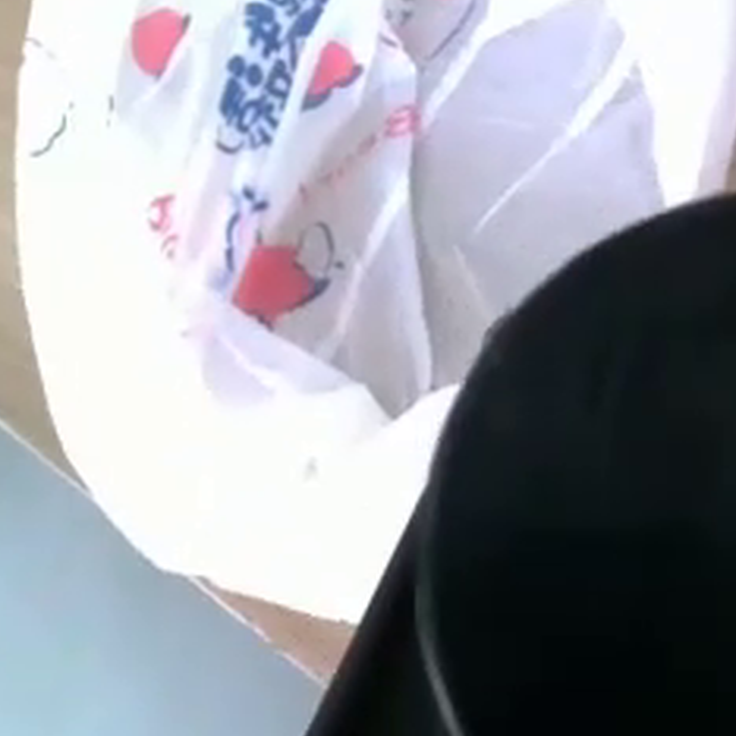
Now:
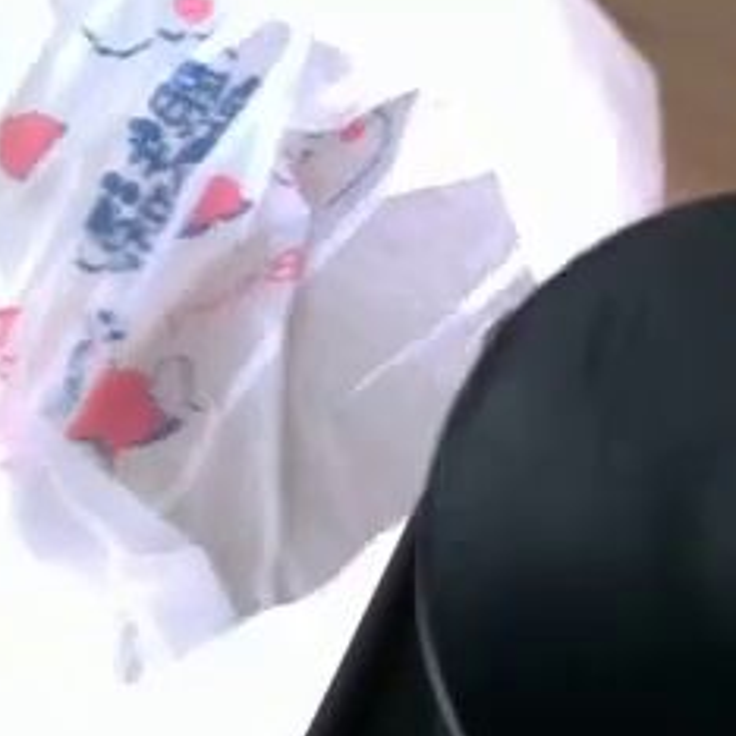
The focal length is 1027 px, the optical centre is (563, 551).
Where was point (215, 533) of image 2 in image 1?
[372, 368]
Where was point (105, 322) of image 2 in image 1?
[248, 197]
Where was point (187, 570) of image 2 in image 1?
[351, 402]
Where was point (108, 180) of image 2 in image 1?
[233, 64]
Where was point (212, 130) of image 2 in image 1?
[317, 2]
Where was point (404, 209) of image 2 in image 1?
[506, 45]
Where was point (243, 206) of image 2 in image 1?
[356, 70]
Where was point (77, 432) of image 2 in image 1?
[239, 302]
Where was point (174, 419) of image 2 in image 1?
[322, 281]
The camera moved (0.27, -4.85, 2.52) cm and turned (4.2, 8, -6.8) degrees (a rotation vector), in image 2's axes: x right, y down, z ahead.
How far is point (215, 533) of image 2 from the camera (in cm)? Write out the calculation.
Match in image 1: (372, 368)
Lens distortion: small
With the camera's turn undone = (372, 368) rotated by (-4.2, -8, 6.8) degrees = (242, 409)
Parallax in y = 409 - 533 = -124 px
Pixels from centre = 409 - 551 = -142 px
Depth = (focal length * move down - pixels from centre * move ahead) / parallax = (1027 * (-4.85) - (-142) * 2.52) / (-124) = (-4980.95 - (-357.84)) / (-124) = -4623.11 / (-124) = 37.3 cm
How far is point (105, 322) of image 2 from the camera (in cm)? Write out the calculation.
Match in image 1: (248, 197)
Lens distortion: small
With the camera's turn undone = (248, 197) rotated by (-4.2, -8, 6.8) degrees = (135, 219)
Parallax in y = 219 - 322 = -103 px
Pixels from centre = 219 - 551 = -332 px
Depth = (focal length * move down - pixels from centre * move ahead) / parallax = (1027 * (-4.85) - (-332) * 2.52) / (-103) = (-4980.95 - (-836.64)) / (-103) = -4144.31 / (-103) = 40.2 cm
